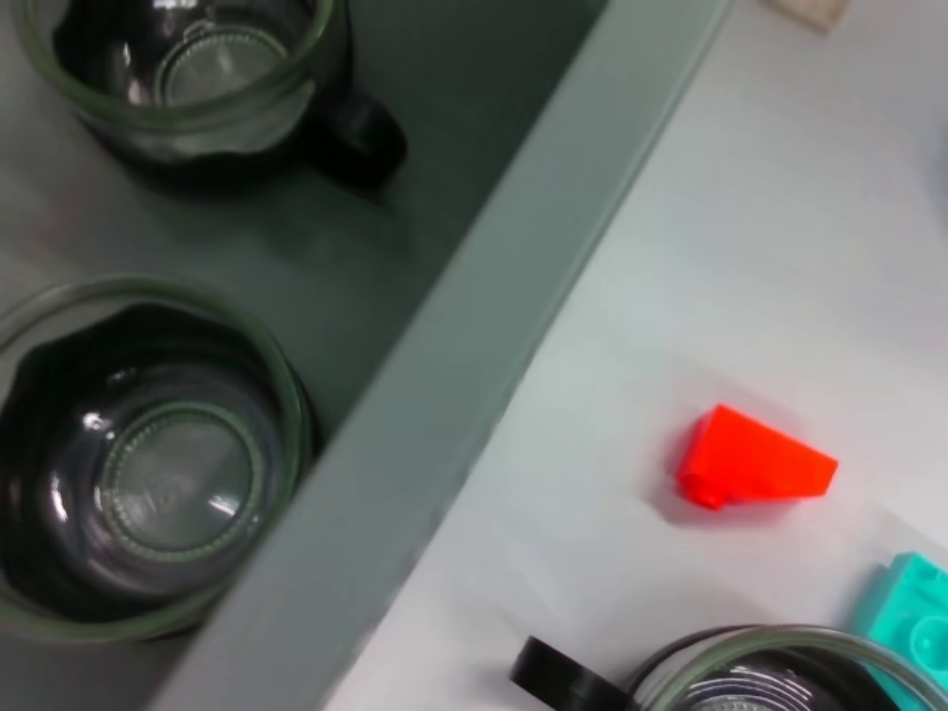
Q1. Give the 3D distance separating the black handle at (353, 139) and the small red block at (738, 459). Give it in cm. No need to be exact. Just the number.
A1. 12

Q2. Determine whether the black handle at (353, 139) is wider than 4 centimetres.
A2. No.

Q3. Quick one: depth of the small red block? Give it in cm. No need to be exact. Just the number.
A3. 22

